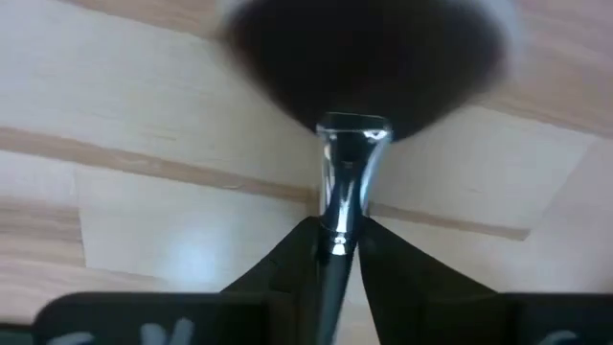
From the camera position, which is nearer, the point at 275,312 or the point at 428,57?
the point at 275,312

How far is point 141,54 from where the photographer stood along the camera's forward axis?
0.231ft

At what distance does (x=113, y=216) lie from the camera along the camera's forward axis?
0.282 feet

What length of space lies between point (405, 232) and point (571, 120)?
0.183ft

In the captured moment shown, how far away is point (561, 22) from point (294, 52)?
0.215ft

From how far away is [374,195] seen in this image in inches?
3.70

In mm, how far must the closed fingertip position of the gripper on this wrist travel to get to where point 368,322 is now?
46

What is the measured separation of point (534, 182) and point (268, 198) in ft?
0.259

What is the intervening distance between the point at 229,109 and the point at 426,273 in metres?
0.060

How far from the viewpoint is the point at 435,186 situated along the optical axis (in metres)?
0.090

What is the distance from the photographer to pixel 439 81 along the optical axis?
0.280 ft

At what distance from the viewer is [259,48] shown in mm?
79

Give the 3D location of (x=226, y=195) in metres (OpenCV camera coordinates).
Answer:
(-0.023, 0.006, 0.087)

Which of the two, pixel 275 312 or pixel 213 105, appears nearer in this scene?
pixel 275 312

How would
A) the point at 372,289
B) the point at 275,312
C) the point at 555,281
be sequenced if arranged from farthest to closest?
the point at 555,281, the point at 372,289, the point at 275,312

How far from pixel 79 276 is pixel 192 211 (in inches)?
1.77

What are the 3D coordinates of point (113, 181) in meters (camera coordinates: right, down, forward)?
(-0.051, 0.002, 0.082)

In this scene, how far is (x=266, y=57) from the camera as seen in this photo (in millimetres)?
80

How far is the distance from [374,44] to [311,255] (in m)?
0.058

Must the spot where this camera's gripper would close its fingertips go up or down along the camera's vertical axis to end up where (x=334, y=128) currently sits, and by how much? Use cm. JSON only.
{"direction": "up", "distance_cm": 3.1}

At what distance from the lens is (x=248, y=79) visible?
80mm

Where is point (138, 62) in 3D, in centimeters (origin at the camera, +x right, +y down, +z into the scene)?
(-3.9, -2.6, 7.1)

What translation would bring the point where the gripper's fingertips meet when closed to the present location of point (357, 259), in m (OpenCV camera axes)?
(0.007, 0.010, -0.003)

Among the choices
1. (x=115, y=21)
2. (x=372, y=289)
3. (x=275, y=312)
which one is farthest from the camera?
(x=372, y=289)

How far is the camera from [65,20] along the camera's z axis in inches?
2.62

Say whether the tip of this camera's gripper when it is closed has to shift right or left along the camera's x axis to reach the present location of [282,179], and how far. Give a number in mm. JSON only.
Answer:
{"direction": "left", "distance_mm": 18}

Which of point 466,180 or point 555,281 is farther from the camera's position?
point 555,281
